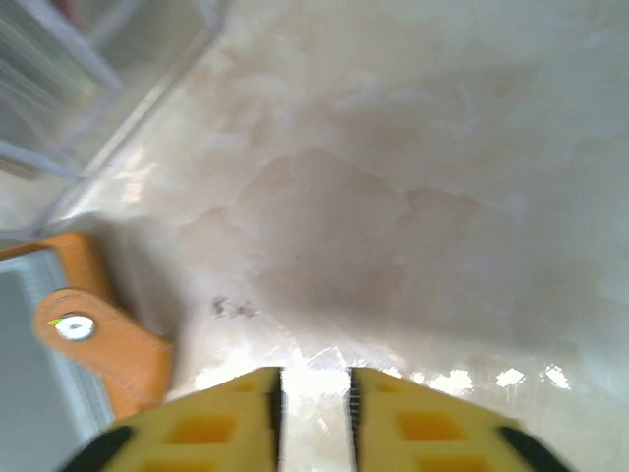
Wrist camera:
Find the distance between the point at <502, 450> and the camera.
5.7 centimetres
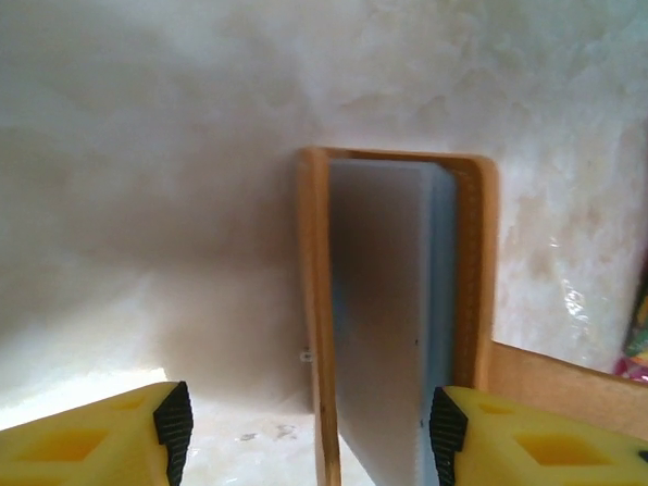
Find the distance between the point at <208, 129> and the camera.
12.6 centimetres
